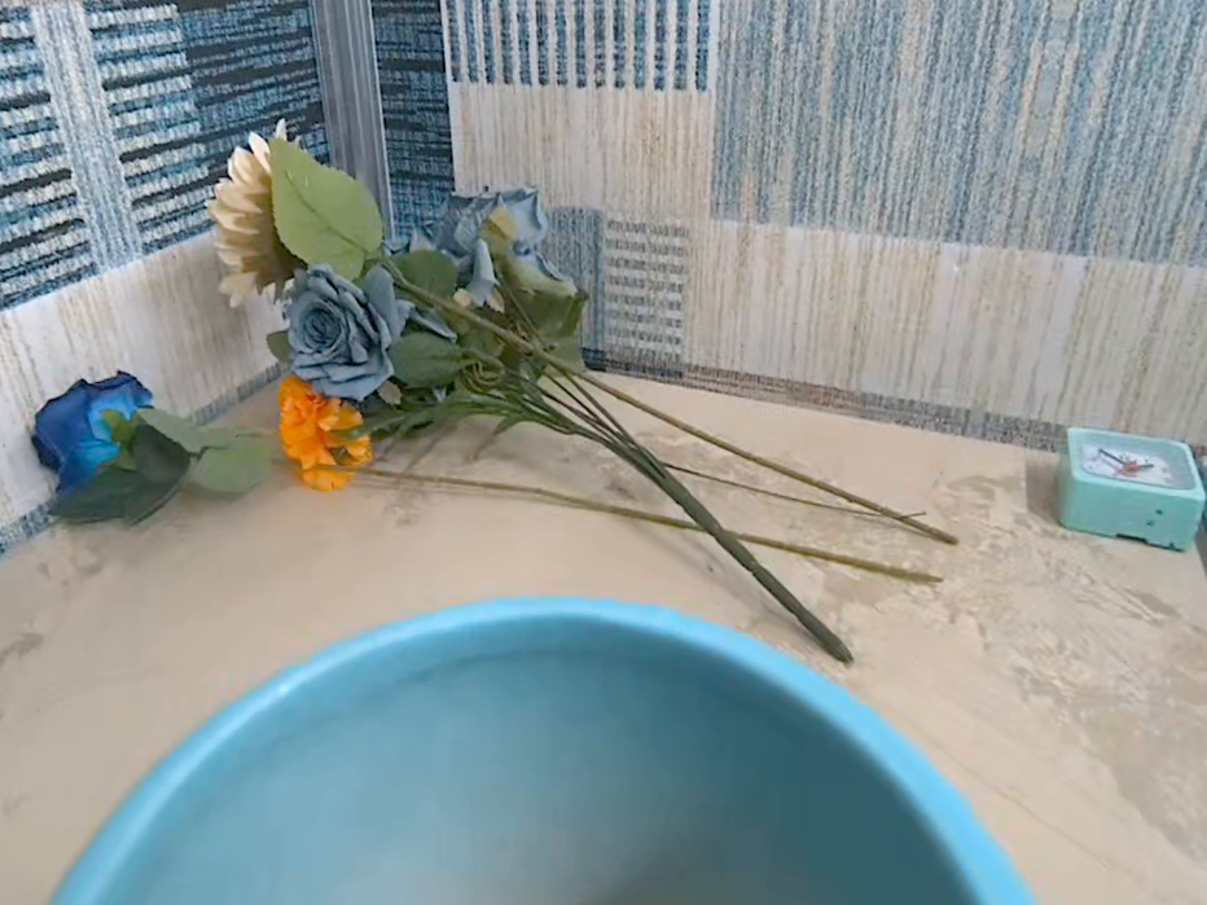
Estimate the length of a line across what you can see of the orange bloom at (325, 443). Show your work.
True size ≈ 6.3 cm
Opposite edges: (304, 384), (342, 489)
Size in pixels = √((342 − 304)² + (489 − 384)²) = 112 px
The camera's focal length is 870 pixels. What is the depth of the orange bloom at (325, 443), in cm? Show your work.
Distance = focal length × true size / size in pixels = 870 × 6.3 / 112 = 48.9 cm
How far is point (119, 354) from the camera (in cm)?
56.9
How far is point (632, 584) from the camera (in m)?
0.44
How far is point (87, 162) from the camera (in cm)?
52.8
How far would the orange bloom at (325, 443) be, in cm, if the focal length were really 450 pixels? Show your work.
Distance = focal length × true size / size in pixels = 450 × 6.3 / 112 = 25.3 cm
